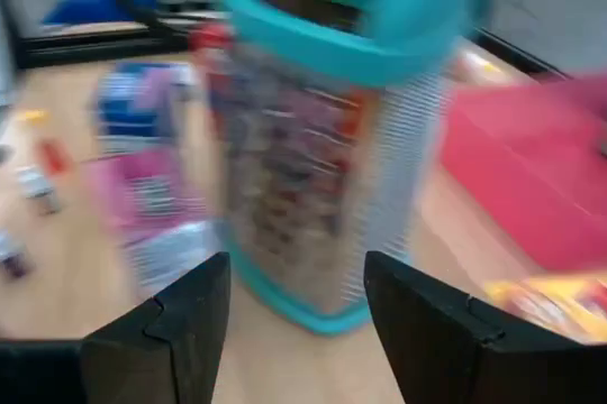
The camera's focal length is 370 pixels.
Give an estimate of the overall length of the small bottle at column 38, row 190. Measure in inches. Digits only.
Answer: 1.9
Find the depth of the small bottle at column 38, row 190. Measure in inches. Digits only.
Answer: 12.6
